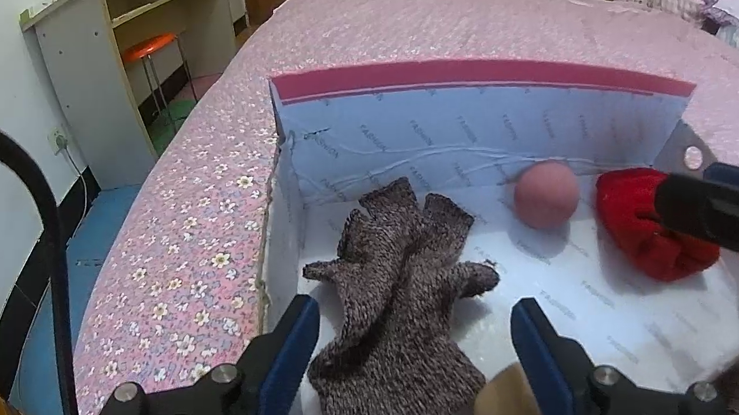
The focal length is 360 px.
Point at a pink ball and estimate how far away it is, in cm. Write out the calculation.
Location: (546, 187)
Endpoints: (546, 161), (546, 228)
Size in pixels = 228 - 161 = 67 px
Actual size ~ 3.8 cm
Depth = focal length * actual size / size in pixels = 360 * 3.8 / 67 = 20.4 cm
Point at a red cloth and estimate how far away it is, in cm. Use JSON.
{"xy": [668, 257], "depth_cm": 16.6}
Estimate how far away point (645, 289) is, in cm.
17.6
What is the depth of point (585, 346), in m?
0.155
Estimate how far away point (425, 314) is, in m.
0.135
